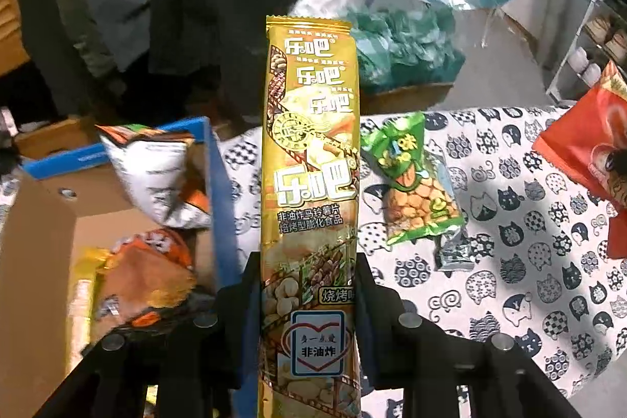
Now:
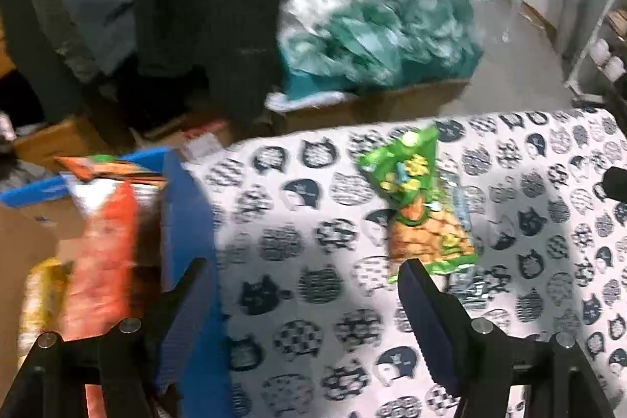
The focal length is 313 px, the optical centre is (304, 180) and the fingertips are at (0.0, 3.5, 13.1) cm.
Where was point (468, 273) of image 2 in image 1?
[456, 234]
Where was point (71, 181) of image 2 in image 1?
[110, 146]
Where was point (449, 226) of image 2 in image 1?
[437, 191]
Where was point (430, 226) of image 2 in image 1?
[421, 191]
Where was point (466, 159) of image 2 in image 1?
[449, 145]
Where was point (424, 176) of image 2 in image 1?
[414, 150]
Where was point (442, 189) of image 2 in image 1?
[430, 165]
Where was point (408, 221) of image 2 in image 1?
[403, 187]
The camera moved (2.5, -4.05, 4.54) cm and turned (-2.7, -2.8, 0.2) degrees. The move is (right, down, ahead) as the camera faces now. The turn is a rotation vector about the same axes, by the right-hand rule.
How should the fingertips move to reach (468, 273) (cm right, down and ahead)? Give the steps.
Same point in image 1: (456, 234)
Lens distortion: too large to triangulate
Depth by eye ≈ 24.4 cm
Right of the camera ≈ 14.6 cm
Down from the camera ≈ 8.3 cm
From the fingertips = (right, down, depth) - fingertips = (14.6, 8.3, 24.4) - (0.0, 3.5, 13.1) = (14.6, 4.8, 11.3) cm
Is that point where the fingertips would close? no
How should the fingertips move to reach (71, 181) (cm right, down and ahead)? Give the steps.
Same point in image 1: (110, 146)
Lens distortion: too large to triangulate
Depth by eye ≈ 15.9 cm
Right of the camera ≈ -14.9 cm
Down from the camera ≈ 0.1 cm
From the fingertips = (right, down, depth) - fingertips = (-14.9, 0.1, 15.9) - (0.0, 3.5, 13.1) = (-14.9, -3.4, 2.8) cm
Is that point where the fingertips would close? no
